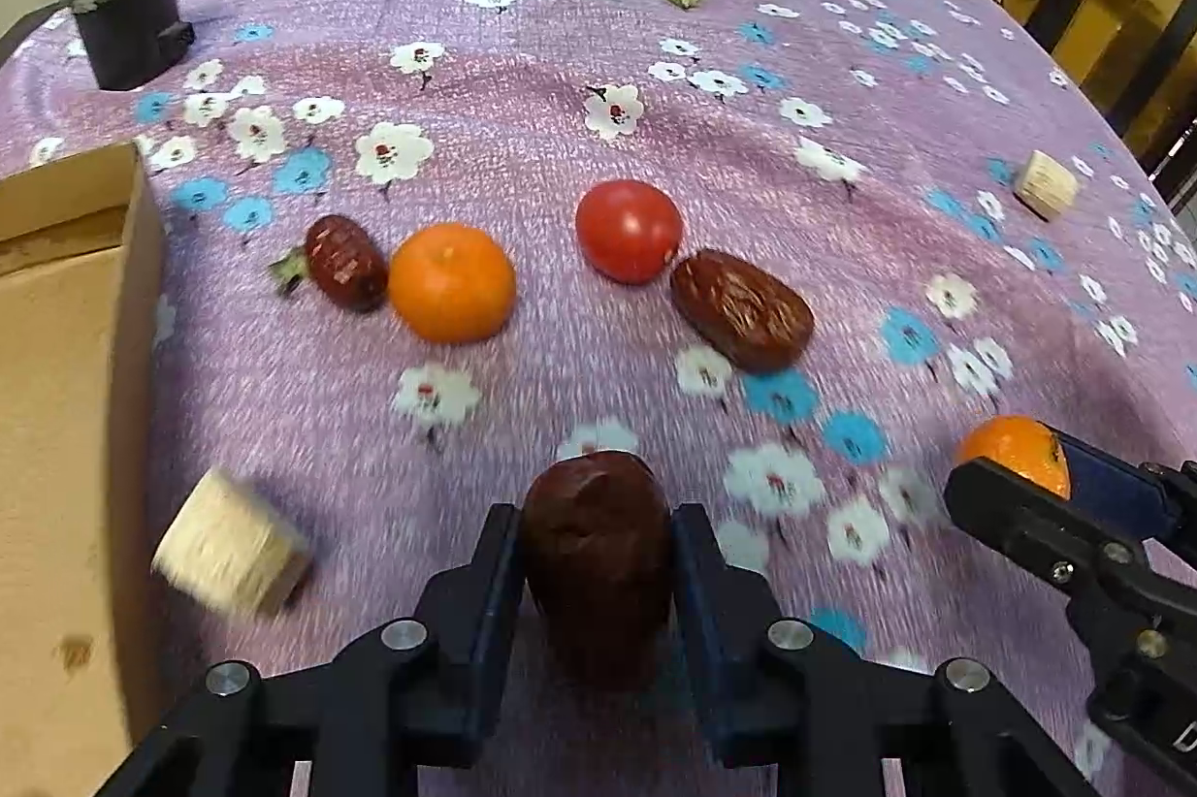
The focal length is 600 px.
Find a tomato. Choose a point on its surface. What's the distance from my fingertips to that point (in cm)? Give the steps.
Where the fingertips would meet: at (594, 523), depth ≈ 13.1 cm
Tomato: at (627, 223), depth ≈ 16.4 cm
Ahead = object depth - fingertip depth = 16.4 - 13.1 = 3.3 cm
Right of the fingertips ≈ 0.9 cm
Down from the fingertips ≈ -7.5 cm
Total distance = sqrt(ahead^2 + right^2 + down^2) = sqrt(3.3^2 + 0.9^2 + (-7.5)^2) = 8.2 cm
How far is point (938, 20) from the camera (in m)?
0.405
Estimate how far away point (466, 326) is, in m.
0.152
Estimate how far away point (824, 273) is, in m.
0.194
